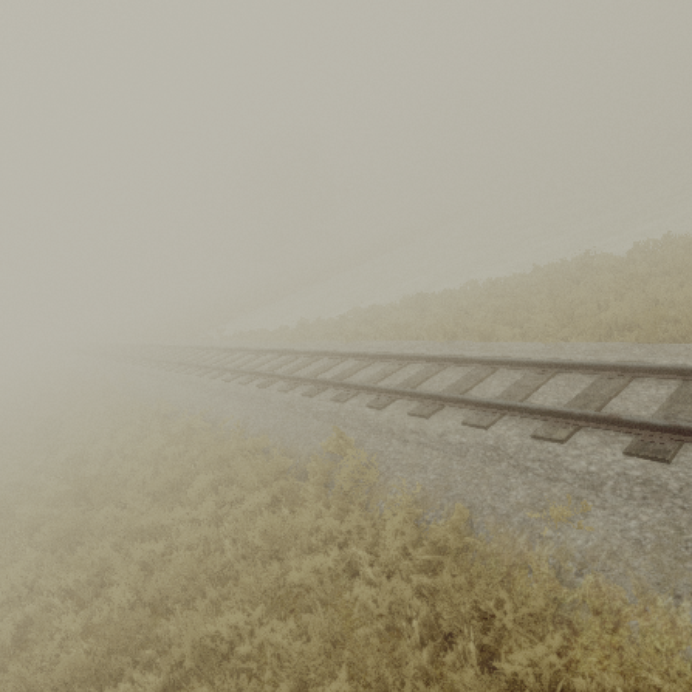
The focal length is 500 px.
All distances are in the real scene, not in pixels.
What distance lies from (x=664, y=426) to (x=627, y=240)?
61.0 ft

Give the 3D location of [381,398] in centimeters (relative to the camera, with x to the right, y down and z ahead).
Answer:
(70, 103, 966)

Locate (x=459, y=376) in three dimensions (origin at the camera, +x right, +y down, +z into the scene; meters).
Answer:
(2.21, 0.61, 9.64)

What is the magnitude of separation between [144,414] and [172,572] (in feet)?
30.4

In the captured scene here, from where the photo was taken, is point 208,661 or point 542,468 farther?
point 542,468

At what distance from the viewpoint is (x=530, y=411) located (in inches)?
280

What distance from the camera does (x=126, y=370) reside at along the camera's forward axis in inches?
976

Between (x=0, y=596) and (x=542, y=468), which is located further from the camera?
(x=0, y=596)

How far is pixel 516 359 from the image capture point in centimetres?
888

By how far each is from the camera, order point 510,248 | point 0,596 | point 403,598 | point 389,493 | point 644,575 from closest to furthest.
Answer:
point 644,575 → point 403,598 → point 389,493 → point 0,596 → point 510,248

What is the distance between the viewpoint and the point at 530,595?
4790mm

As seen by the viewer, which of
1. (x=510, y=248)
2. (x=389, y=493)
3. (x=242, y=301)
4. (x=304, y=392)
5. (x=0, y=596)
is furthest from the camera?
(x=242, y=301)

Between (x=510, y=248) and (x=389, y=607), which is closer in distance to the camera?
(x=389, y=607)

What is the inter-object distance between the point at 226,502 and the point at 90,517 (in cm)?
322

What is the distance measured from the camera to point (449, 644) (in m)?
4.89

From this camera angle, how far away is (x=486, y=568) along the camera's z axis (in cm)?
537

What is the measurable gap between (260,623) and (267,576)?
500 millimetres

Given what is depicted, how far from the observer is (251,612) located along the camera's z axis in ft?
17.7

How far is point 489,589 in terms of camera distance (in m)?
4.79
